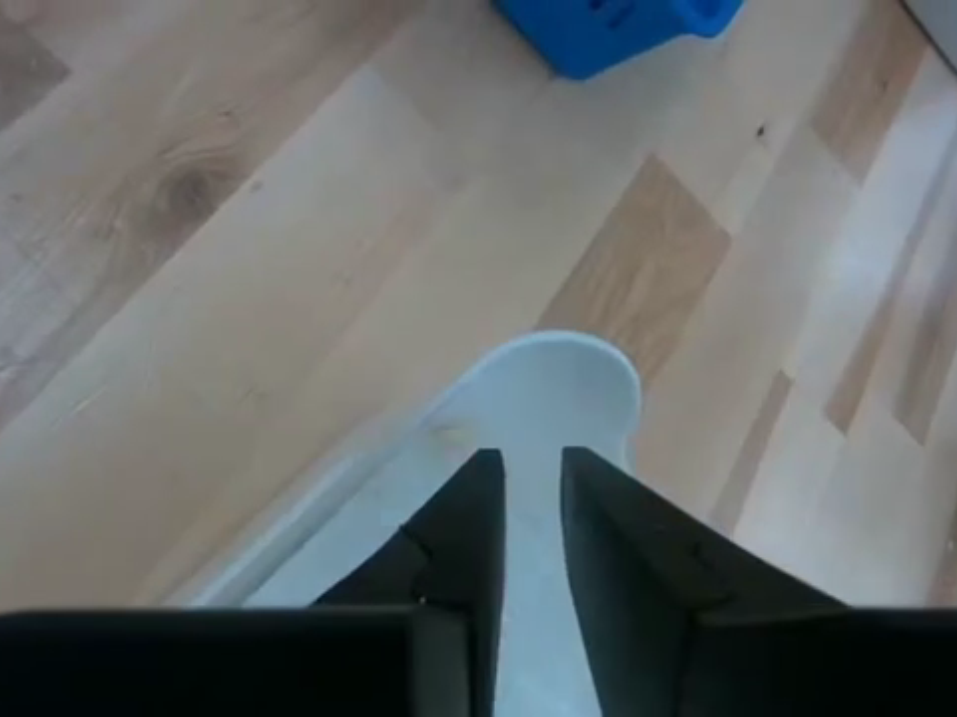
Determine the lateral and vertical displacement of the end effector required to align it with the blue slatted basket at 589,32 in the end effector's frame. [m] Answer: 0.021 right and 0.083 up
How much approach distance remains between the fingertips and the blue slatted basket at 589,32, in m? Answer: 0.113
